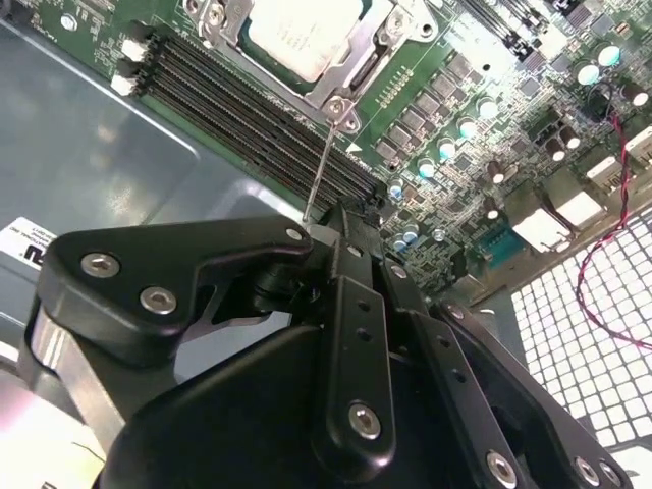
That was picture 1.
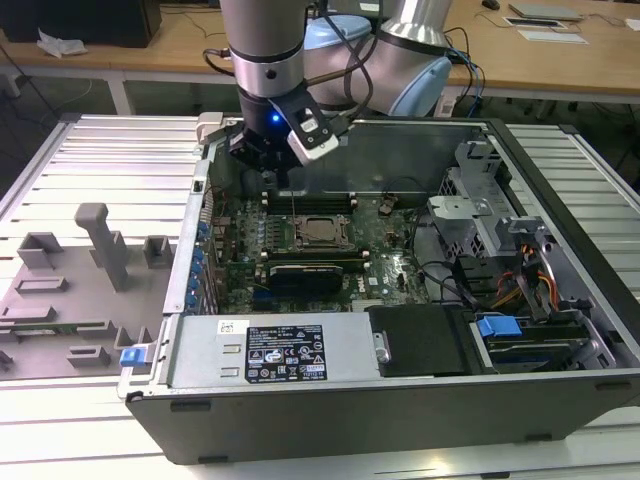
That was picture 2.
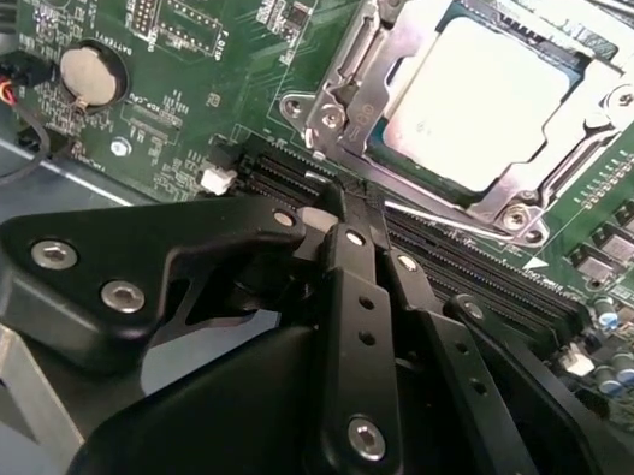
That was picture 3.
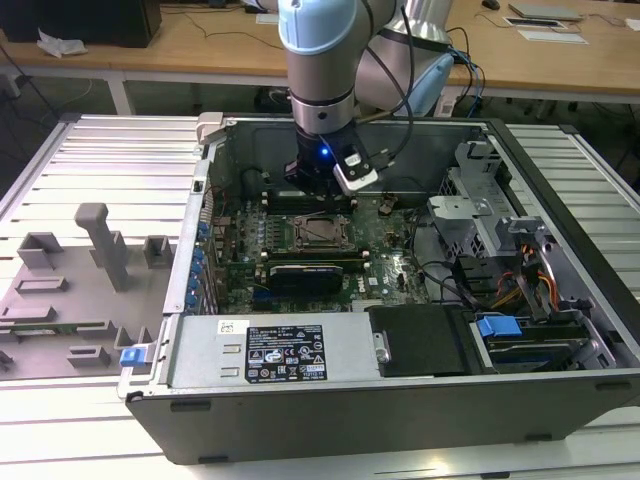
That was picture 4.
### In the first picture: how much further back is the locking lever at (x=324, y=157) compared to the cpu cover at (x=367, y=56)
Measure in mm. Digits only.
38

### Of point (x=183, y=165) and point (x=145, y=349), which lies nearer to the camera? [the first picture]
point (x=145, y=349)

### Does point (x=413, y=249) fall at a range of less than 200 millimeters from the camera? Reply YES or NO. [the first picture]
NO.

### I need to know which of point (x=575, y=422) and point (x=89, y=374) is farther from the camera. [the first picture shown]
point (x=575, y=422)

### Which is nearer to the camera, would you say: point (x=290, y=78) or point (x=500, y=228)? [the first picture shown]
point (x=290, y=78)

